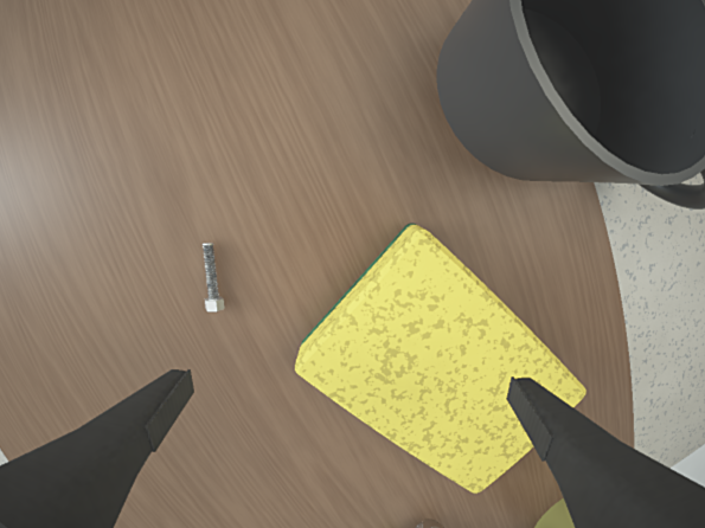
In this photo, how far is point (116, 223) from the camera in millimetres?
161

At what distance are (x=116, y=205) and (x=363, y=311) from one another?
0.12 m

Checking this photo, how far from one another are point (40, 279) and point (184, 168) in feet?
0.36

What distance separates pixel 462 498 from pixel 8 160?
0.33 metres

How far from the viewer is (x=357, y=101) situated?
152 mm

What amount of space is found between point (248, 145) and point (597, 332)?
0.631 ft

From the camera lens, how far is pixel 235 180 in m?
0.16

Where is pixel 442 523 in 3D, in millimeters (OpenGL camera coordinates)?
(56, -159, -198)

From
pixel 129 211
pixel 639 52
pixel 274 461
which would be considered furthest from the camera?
pixel 274 461

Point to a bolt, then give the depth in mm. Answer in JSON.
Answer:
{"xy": [211, 279], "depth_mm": 160}

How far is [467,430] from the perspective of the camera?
0.15 m

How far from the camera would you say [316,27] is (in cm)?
14.5

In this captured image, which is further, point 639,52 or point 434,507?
point 434,507

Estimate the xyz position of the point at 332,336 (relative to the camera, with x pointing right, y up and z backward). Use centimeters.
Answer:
(-0.7, -2.7, -14.4)

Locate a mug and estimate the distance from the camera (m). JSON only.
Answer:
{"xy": [604, 75], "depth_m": 0.138}

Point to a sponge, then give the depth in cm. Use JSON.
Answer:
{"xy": [431, 360], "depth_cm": 14.6}

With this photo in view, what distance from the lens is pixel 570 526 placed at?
6.92 inches

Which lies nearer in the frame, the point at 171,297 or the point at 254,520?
the point at 171,297

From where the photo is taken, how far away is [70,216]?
15.9 cm

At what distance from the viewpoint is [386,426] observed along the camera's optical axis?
15.2 cm
